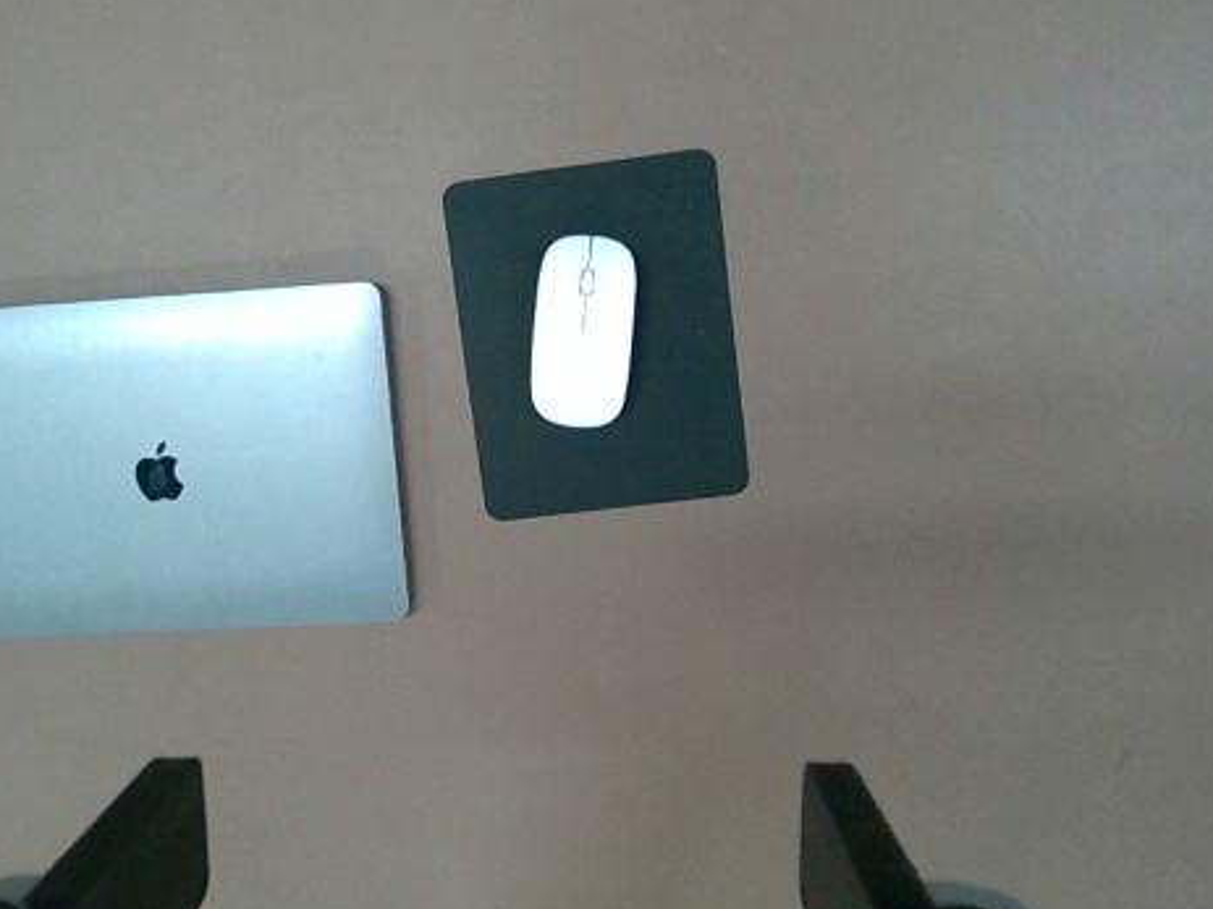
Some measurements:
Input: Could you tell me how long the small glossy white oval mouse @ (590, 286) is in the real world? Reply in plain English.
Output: In the real world, the longest dimension of the small glossy white oval mouse @ (590, 286) is about 11.4 cm.
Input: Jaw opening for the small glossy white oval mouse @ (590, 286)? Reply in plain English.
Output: The estimated width of the small glossy white oval mouse @ (590, 286) is 5.8 cm.
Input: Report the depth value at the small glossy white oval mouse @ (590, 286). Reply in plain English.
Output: The depth of the small glossy white oval mouse @ (590, 286) is 60.1 cm.
